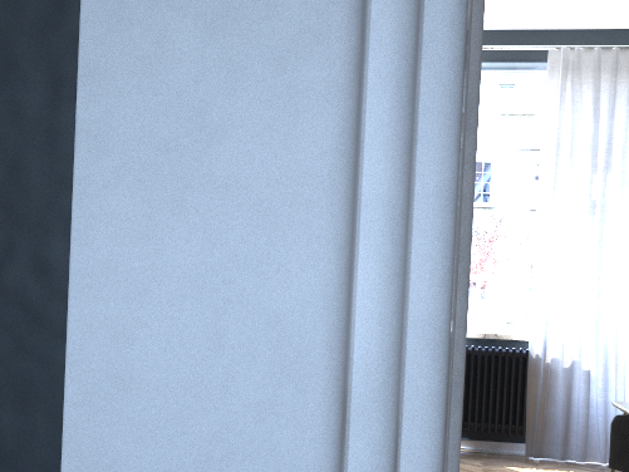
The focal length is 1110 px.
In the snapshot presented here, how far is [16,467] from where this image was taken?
0.34 metres

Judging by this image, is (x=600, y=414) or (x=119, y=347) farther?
(x=600, y=414)

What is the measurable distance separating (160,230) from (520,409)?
25.4 feet

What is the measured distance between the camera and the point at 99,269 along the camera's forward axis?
307 millimetres

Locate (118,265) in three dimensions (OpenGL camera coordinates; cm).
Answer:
(-5, -1, -31)

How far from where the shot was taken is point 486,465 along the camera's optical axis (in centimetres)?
709

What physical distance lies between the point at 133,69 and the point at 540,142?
26.2 feet

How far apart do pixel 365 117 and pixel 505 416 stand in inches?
298

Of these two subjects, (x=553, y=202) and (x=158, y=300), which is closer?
(x=158, y=300)

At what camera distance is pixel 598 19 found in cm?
789

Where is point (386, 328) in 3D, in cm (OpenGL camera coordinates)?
(2, -3, -31)

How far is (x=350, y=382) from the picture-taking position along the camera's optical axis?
0.31 meters

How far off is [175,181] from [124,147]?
2cm

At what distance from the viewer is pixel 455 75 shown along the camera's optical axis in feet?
1.07

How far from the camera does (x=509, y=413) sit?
7.66 meters

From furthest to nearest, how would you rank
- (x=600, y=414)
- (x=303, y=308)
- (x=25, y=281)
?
(x=600, y=414) > (x=25, y=281) > (x=303, y=308)

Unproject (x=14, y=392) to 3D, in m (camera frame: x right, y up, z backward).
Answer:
(-0.09, -0.05, -0.34)

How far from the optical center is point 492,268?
26.6 feet

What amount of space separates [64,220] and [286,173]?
0.08 meters

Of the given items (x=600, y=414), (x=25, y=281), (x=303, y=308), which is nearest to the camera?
(x=303, y=308)

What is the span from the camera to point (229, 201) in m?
0.30

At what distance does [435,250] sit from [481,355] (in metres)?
7.57
